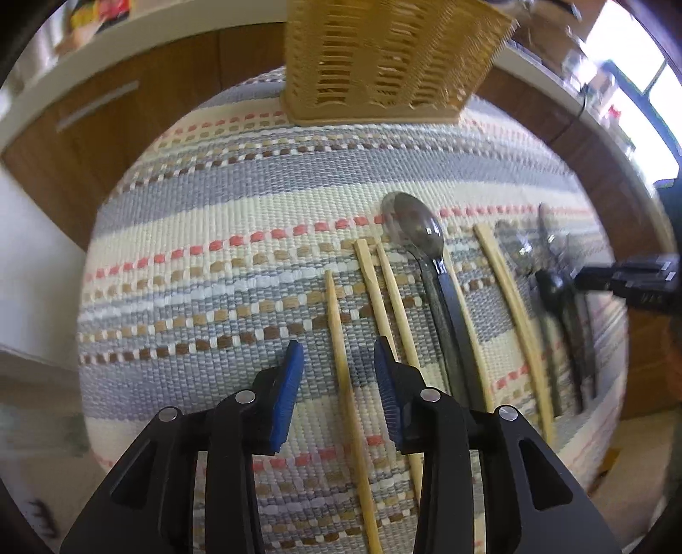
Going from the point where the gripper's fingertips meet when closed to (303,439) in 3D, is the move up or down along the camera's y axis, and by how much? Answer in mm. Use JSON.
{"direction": "down", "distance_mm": 45}

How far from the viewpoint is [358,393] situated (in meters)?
0.13

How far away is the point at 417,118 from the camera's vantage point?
20.8 cm

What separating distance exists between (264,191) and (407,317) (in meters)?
0.12

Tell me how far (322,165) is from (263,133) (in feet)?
0.20

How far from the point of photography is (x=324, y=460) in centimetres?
11.3

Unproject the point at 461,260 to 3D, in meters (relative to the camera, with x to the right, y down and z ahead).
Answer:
(0.083, -0.016, 0.167)

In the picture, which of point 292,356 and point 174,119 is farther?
point 174,119

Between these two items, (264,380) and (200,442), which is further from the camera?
(264,380)

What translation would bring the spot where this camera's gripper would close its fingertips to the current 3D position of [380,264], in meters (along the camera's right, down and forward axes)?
(0.024, -0.046, 0.023)

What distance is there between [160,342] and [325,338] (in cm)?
9.4

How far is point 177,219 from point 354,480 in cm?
18.8

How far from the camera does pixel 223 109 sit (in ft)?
0.60

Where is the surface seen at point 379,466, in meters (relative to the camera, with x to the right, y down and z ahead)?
(0.021, 0.099, 0.115)

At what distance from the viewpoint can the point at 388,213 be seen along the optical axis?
0.16 metres

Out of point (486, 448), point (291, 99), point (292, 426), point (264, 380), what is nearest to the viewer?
point (486, 448)

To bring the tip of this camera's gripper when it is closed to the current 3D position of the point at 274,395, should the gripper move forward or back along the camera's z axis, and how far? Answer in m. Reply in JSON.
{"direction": "back", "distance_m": 0.051}

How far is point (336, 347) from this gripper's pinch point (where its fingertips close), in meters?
0.003

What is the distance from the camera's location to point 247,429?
66 millimetres

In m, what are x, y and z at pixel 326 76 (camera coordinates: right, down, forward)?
(-0.010, -0.150, 0.146)

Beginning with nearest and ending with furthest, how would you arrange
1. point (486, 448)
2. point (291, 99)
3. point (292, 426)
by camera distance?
point (486, 448), point (292, 426), point (291, 99)

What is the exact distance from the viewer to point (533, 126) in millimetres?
449

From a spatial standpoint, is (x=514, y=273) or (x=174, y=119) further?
(x=174, y=119)

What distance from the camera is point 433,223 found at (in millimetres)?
157

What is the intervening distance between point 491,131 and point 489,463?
335mm

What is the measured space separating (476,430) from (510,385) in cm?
10.7

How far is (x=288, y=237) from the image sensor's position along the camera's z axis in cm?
15.0
